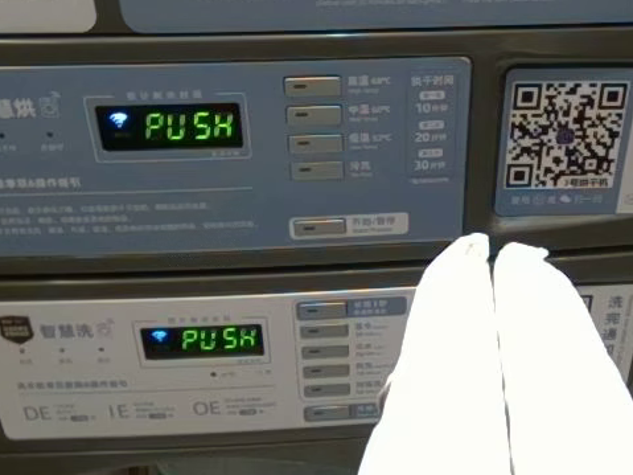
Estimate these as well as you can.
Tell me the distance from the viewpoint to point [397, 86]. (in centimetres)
around 43.7 cm

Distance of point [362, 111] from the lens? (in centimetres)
around 44.3 cm

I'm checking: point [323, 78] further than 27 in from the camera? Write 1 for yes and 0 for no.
0

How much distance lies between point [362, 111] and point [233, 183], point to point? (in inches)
around 3.0 in

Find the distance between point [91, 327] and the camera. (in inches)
around 20.2 in

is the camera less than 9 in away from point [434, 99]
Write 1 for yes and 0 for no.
0

